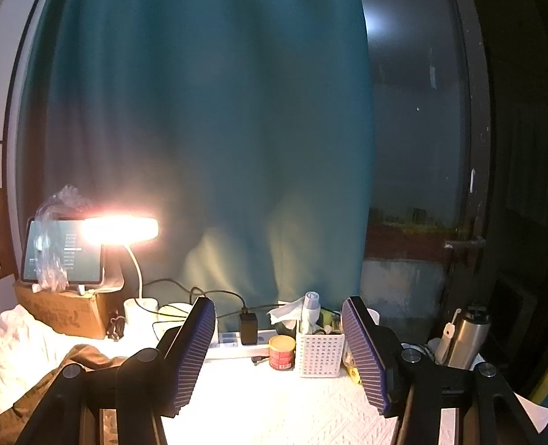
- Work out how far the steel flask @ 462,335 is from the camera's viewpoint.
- Approximately 438 mm.
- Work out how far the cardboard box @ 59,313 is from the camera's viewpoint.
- Approximately 486 mm.
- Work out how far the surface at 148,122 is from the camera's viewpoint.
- Approximately 512 mm.
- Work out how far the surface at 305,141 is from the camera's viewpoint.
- Approximately 450 mm.
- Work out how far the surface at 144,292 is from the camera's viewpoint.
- Approximately 637 mm.
